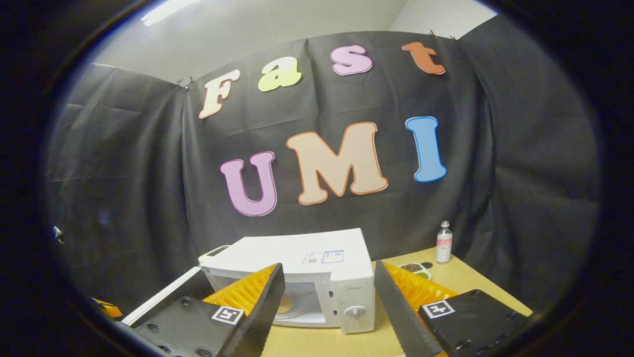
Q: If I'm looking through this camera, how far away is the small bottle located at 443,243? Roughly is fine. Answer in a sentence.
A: The z-distance from the camera to the small bottle located at 443,243 is 546 millimeters.
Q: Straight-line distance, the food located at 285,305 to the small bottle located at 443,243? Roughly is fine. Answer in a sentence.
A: A string stretched from the food located at 285,305 to the small bottle located at 443,243 would measure 607 millimeters.
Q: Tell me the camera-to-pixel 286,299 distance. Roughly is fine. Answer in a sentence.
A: From the lens, pixel 286,299 is about 441 millimeters away.
